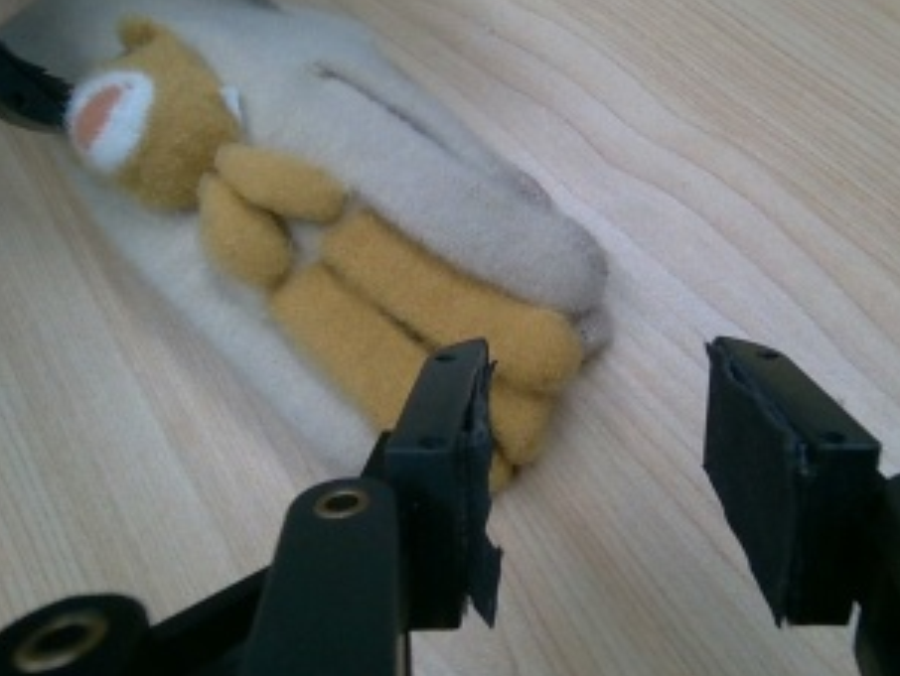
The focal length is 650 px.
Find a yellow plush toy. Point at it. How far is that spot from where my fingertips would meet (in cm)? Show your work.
Where the fingertips would meet: pixel (595, 382), depth ≈ 11.2 cm
Yellow plush toy: pixel (376, 302), depth ≈ 15.7 cm
Ahead = object depth − fingertip depth = 15.7 − 11.2 = 4.5 cm
Right of the fingertips ≈ -4.9 cm
Down from the fingertips ≈ -1.7 cm
Total distance = √(ahead² + right² + down²) = √(4.5² + (-4.9)² + (-1.7)²) = 6.9 cm
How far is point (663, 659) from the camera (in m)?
0.141
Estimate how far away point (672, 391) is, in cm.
16.5
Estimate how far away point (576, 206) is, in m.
0.190
